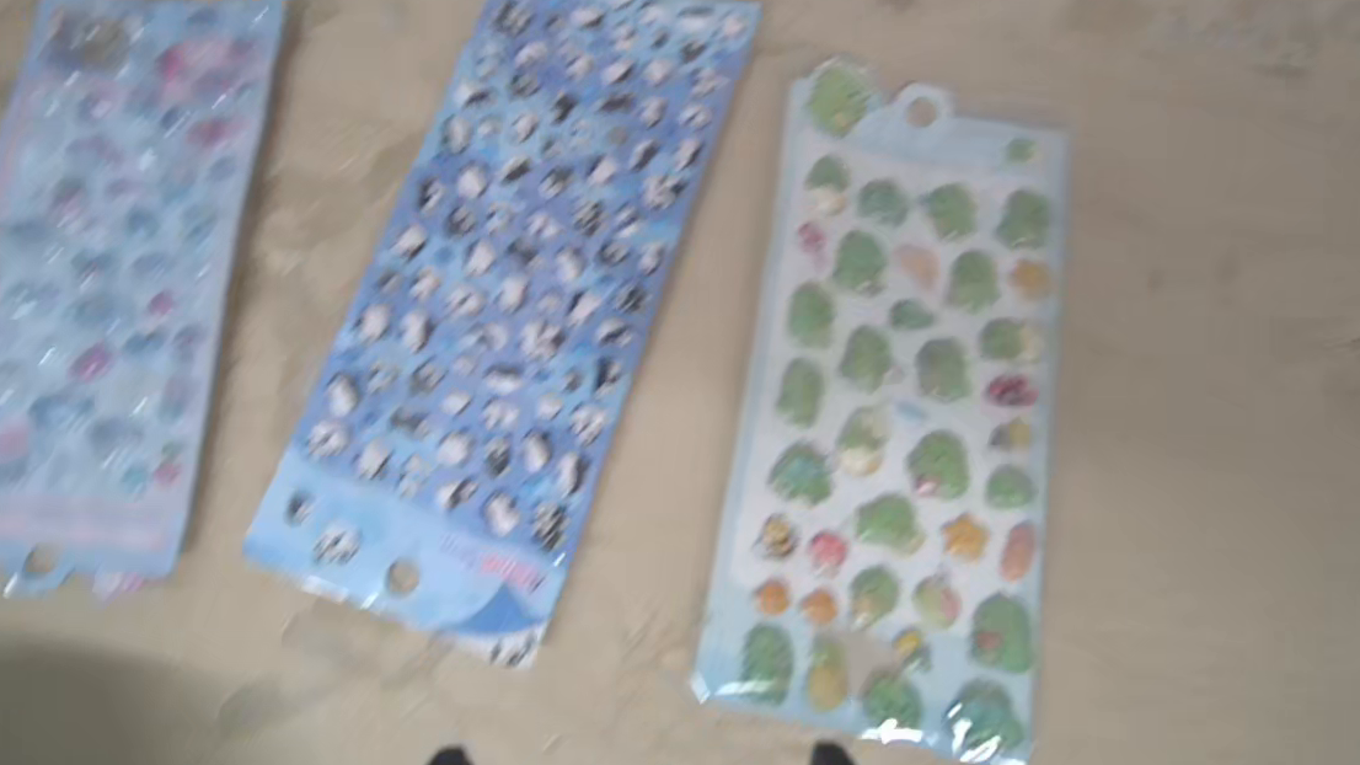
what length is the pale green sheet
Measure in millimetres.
194 millimetres

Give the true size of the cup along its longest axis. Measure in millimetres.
no cup in view

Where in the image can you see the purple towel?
purple towel not found

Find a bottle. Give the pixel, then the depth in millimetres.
no bottle in this image

